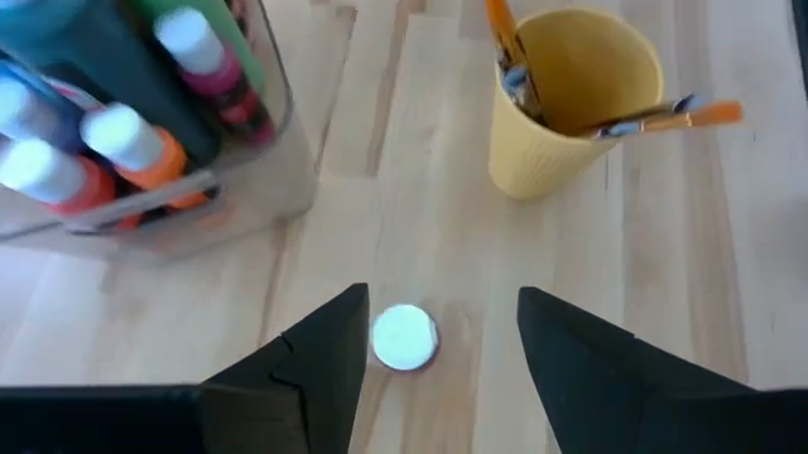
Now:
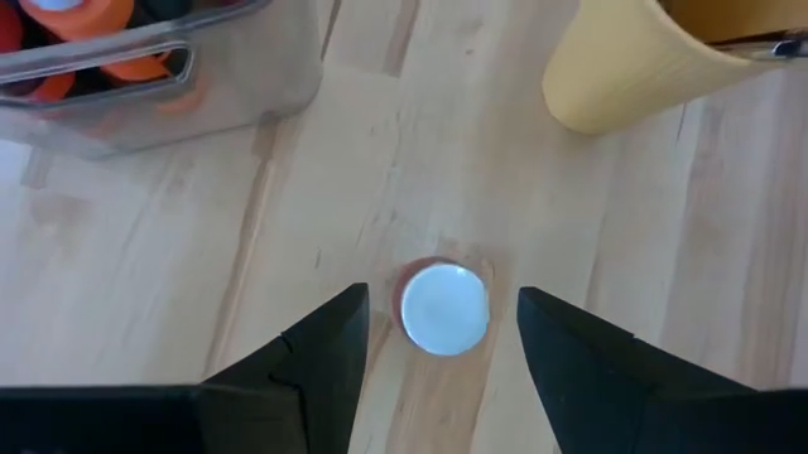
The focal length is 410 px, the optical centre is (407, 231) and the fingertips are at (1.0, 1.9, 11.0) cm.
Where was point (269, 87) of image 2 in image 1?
[278, 200]
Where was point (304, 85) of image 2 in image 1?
[304, 195]
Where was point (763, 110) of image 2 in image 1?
[672, 162]
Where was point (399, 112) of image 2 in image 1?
[380, 204]
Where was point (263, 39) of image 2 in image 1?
[273, 169]
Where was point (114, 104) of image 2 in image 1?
[167, 225]
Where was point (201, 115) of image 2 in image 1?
[229, 225]
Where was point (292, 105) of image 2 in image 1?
[295, 210]
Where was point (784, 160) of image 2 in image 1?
[698, 199]
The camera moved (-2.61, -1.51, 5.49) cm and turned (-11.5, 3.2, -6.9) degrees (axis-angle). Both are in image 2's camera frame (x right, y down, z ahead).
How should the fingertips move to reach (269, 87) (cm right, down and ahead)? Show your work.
Match in image 1: (278, 200)
Lens distortion: small, but the parallax is too slight for a reliable depth
Estimated depth ≈ 18.9 cm
Right of the camera = (x - centre x) × depth / focal length = (269 - 407) × 18.9 / 410 = -6.4 cm
Down from the camera = (y - centre y) × depth / focal length = (87 - 231) × 18.9 / 410 = -6.6 cm
Offset = (right, down, depth) - fingertips = (-6.4, -6.6, 18.9) - (1.0, 1.9, 11.0) = (-7.4, -8.5, 7.9) cm
Is that point where the fingertips would close? no
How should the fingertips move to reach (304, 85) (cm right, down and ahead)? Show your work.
Match in image 1: (304, 195)
Lens distortion: small
Corrected for the turn = (304, 195) rotated by (11.5, -3.2, 6.9) degrees = (285, 94)
Disparity in x = 285 - 304 = -19 px
Pixels from centre = 285 - 407 = -122 px
Depth = (focal length × move right - pixels from centre × move ahead) / disparity = (410 × (-2.61) - (-122) × 5.49) / (-19) = (-1070.1 - (-669.78)) / (-19) = -400.32 / (-19) = 21.1 cm
Right of the camera = (x - centre x) × depth / focal length = (304 - 407) × 21.1 / 410 = -5.3 cm
Down from the camera = (y - centre y) × depth / focal length = (85 - 231) × 21.1 / 410 = -7.5 cm
Offset = (right, down, depth) - fingertips = (-5.3, -7.5, 21.1) - (1.0, 1.9, 11.0) = (-6.3, -9.4, 10.1) cm
Is that point where the fingertips would close? no
